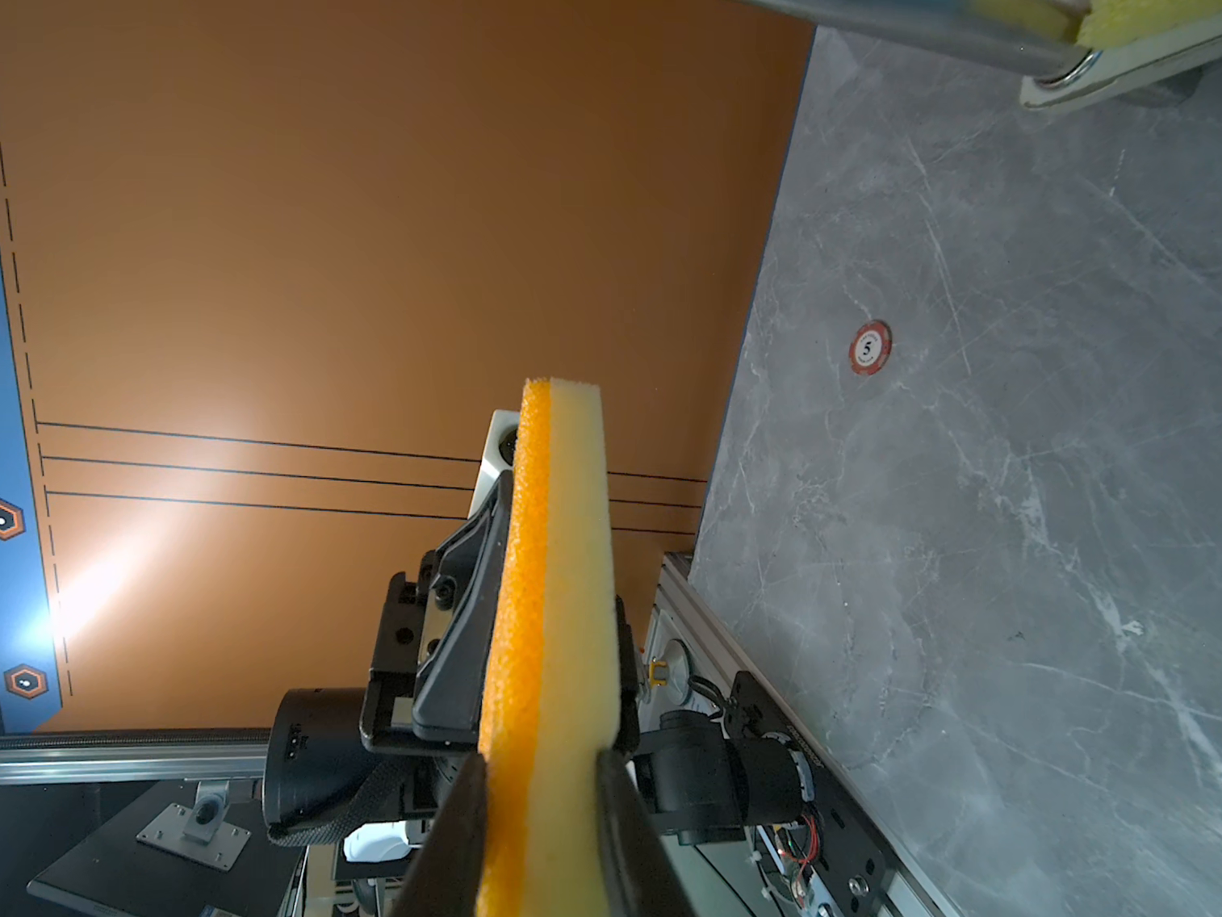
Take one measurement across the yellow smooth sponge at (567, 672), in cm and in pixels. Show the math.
True size ~ 2.4 cm
Edge pixels: (486, 671), (617, 674)
Size in pixels = sqrt((617 - 486)**2 + (674 - 671)**2) = 131 px
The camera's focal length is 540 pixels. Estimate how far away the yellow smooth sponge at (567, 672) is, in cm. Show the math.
Depth = focal length * true size / size in pixels = 540 * 2.4 / 131 = 9.9 cm
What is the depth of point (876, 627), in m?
0.407
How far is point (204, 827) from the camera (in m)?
0.694
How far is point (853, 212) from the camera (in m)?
0.463
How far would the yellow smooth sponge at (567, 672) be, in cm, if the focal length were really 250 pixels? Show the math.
Depth = focal length * true size / size in pixels = 250 * 2.4 / 131 = 4.6 cm
